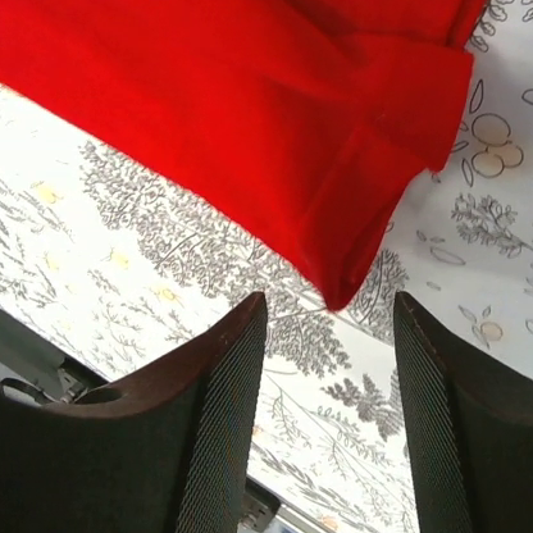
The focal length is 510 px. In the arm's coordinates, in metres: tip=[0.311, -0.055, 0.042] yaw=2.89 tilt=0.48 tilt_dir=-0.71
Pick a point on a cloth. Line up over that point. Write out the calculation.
Cloth: at (118, 19)
Spot straight below the gripper: (336, 291)
Offset right in the picture ~ -0.081 m
Offset up in the picture ~ 0.066 m
Picture right, in the arm's axes = (cos(yaw), sin(yaw)) = (cos(2.89), sin(2.89)) = (-0.969, 0.249)
Picture up, in the arm's axes = (-sin(yaw), cos(yaw)) = (-0.249, -0.969)
Move = offset right * picture right + offset up * picture up = -0.081 * (-0.969, 0.249) + 0.066 * (-0.249, -0.969) = (0.062, -0.084) m
Goal = tip + move = (0.311, -0.055) + (0.062, -0.084) = (0.373, -0.139) m
Distance to move = sqrt(0.062**2 + (-0.084)**2) = 0.104 m
Already lined up (within 0.02 m)? 0.104 >= 0.02, so no
